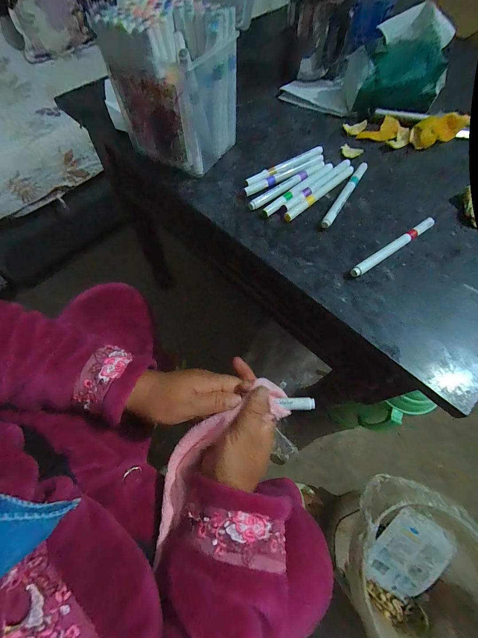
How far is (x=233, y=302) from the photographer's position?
1.084 meters

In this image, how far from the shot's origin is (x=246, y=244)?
0.318 m

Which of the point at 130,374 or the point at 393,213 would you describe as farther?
the point at 393,213

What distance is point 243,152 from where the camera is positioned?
0.405 metres

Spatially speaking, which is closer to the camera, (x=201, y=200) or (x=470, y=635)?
(x=201, y=200)

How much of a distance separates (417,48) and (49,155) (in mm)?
902

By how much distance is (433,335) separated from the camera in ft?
0.876

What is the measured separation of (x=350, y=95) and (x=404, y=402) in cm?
56.3

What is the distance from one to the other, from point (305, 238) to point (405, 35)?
0.360 m

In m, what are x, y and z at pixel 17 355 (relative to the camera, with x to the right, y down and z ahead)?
(-0.225, 0.038, 0.247)

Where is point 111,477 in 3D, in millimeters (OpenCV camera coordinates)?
(-133, 165, 251)

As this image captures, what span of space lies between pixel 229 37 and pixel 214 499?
19.26 inches

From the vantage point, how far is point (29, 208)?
2.497 feet

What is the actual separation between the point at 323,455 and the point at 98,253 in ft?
3.582

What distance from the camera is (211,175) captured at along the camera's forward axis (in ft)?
1.234

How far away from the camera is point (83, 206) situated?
0.897 meters

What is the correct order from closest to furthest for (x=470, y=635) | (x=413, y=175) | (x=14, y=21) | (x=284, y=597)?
(x=284, y=597) → (x=413, y=175) → (x=470, y=635) → (x=14, y=21)

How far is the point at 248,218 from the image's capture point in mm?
338

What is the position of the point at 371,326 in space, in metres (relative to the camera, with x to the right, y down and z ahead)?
(0.139, 0.009, 0.270)

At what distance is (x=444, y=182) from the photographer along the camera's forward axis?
37.2 centimetres

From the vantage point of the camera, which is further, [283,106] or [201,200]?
[283,106]

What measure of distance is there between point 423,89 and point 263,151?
0.267 metres

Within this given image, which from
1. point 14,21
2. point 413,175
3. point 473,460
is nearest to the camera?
point 413,175
